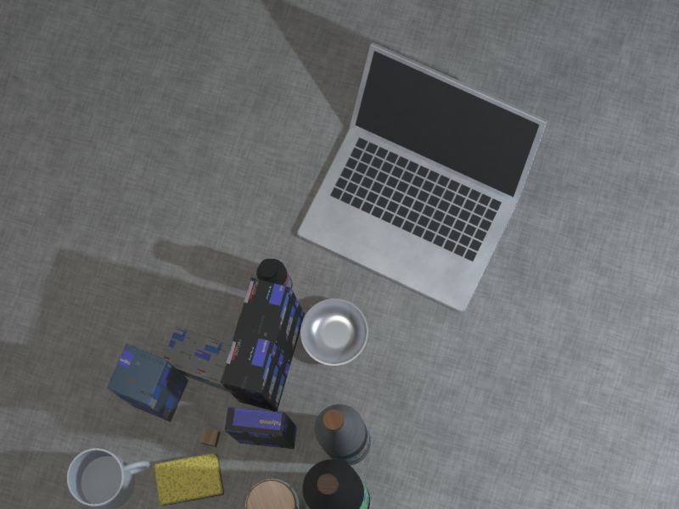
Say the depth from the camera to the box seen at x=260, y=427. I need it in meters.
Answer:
Estimated at 2.85 m.
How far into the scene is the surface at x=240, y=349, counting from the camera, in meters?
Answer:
2.83 m, roughly.
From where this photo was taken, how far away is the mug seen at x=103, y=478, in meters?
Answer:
The depth is 3.03 m.
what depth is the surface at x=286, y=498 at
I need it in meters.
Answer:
I'd estimate 2.86 m.
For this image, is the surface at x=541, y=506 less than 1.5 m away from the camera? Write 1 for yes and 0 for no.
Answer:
0
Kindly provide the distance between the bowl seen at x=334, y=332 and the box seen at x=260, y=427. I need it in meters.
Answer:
roughly 0.27 m
